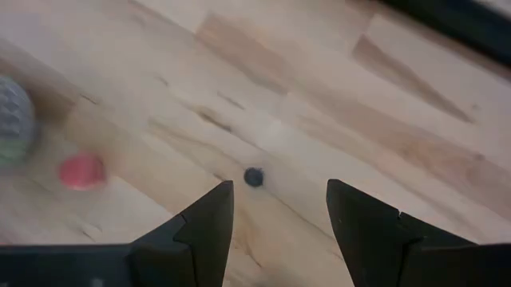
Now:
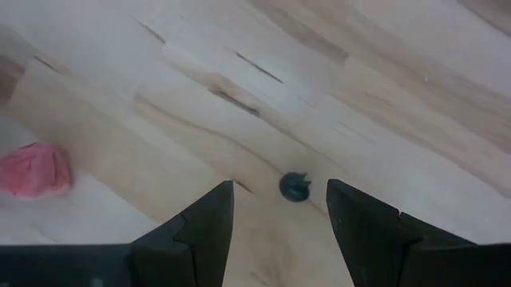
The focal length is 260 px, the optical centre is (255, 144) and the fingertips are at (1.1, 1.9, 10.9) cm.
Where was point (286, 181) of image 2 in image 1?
[248, 173]
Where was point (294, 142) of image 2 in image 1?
[254, 148]
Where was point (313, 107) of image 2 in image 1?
[266, 125]
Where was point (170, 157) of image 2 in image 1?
[172, 161]
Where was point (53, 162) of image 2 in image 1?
[92, 166]
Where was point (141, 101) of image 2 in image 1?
[153, 124]
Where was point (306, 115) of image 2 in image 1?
[262, 131]
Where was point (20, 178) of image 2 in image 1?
[72, 176]
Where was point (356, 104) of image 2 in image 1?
[295, 123]
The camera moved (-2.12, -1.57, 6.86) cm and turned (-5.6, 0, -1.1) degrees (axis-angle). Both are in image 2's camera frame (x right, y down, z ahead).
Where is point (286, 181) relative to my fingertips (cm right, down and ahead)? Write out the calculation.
Match in image 1: (248, 173)
Lens distortion: small
With the camera's turn undone = (248, 173) rotated by (5.6, 0, 1.1) degrees = (248, 147)
Shift in x = 248 - 286 = -38 px
Pixels from centre = 248 - 255 = -7 px
Depth = (focal length * move right - pixels from centre * move ahead) / shift = (260 * (-2.12) - (-7) * 6.86) / (-38) = (-551.2 - (-48.02)) / (-38) = -503.18 / (-38) = 13.2 cm
Right of the camera = (x - centre x) * depth / focal length = (286 - 255) * 13.2 / 260 = 1.6 cm
Down from the camera = (y - centre y) * depth / focal length = (181 - 144) * 13.2 / 260 = 1.9 cm
From the fingertips = (right, down, depth) - fingertips = (1.6, 1.9, 13.2) - (1.1, 1.9, 10.9) = (0.5, 0.0, 2.3) cm
Is that point where the fingertips would close? no
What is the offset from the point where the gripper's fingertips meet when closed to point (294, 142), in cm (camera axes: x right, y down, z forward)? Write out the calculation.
Match in image 1: (254, 148)
Lens distortion: small
With the camera's turn undone = (254, 148) rotated by (5.6, 0, 1.1) degrees = (254, 123)
Shift in x = 254 - 294 = -40 px
Pixels from centre = 254 - 255 = -1 px
Depth = (focal length * move right - pixels from centre * move ahead) / shift = (260 * (-2.12) - (-1) * 6.86) / (-40) = (-551.2 - (-6.86)) / (-40) = -544.34 / (-40) = 13.6 cm
Right of the camera = (x - centre x) * depth / focal length = (294 - 255) * 13.6 / 260 = 2.0 cm
Down from the camera = (y - centre y) * depth / focal length = (142 - 144) * 13.6 / 260 = -0.1 cm
From the fingertips = (right, down, depth) - fingertips = (2.0, -0.1, 13.6) - (1.1, 1.9, 10.9) = (0.9, -2.0, 2.7) cm
Is that point where the fingertips would close? no
